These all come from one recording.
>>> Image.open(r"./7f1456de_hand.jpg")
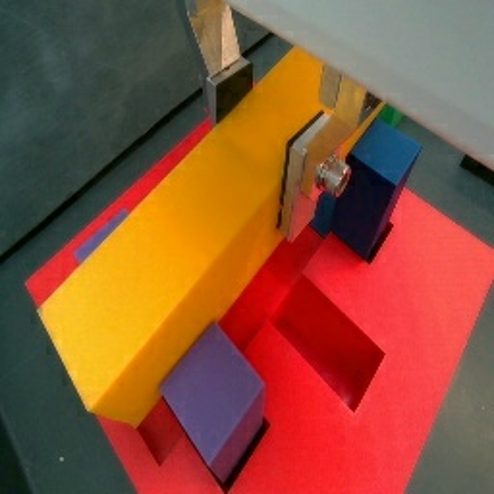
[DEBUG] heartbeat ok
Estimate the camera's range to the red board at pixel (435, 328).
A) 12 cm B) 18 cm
B) 18 cm
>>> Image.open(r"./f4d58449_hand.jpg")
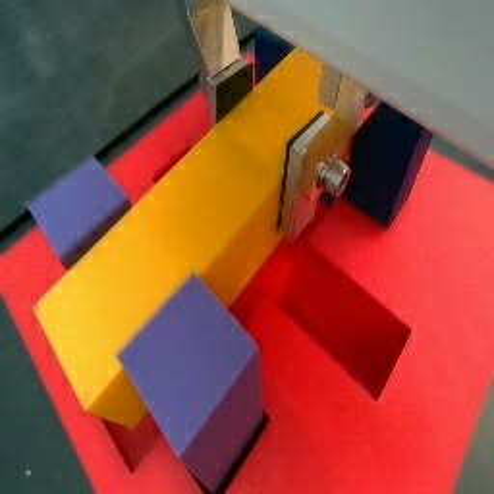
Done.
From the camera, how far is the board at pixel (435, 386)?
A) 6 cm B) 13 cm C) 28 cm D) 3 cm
B) 13 cm
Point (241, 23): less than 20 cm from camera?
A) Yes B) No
B) No
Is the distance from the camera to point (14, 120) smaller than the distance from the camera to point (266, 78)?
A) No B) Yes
A) No
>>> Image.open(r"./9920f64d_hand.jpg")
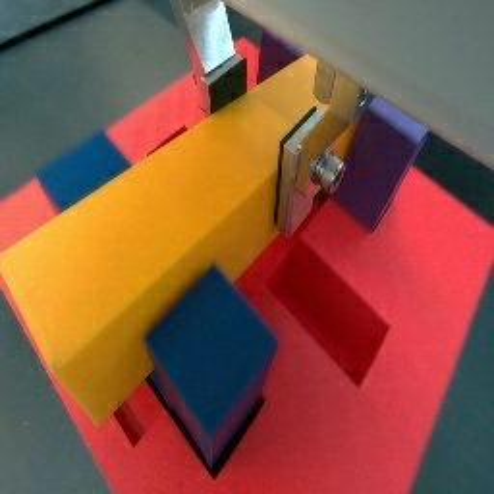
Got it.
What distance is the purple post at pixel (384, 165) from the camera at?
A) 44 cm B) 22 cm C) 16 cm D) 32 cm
C) 16 cm
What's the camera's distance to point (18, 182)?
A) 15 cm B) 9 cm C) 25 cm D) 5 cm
C) 25 cm
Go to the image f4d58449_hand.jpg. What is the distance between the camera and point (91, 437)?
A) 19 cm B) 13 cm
B) 13 cm
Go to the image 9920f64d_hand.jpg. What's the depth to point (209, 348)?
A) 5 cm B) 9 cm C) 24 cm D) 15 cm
B) 9 cm
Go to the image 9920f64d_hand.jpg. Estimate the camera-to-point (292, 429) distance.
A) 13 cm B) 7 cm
A) 13 cm
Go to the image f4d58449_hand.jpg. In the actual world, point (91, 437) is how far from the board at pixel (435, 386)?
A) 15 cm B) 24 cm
A) 15 cm
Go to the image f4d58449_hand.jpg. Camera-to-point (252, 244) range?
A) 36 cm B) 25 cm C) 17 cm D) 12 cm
D) 12 cm
